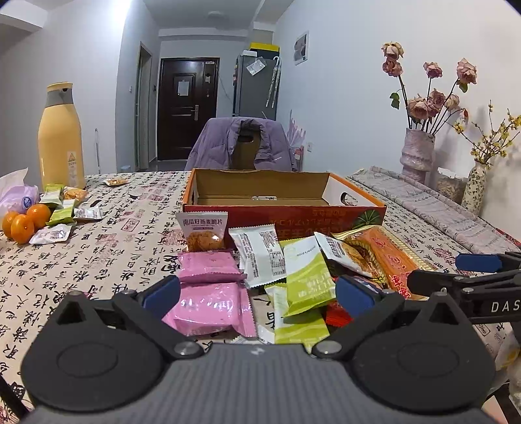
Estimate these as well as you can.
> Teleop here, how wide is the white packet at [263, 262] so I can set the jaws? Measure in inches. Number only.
2.0
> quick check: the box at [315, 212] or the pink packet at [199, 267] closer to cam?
pink packet
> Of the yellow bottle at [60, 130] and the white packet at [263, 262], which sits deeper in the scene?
yellow bottle
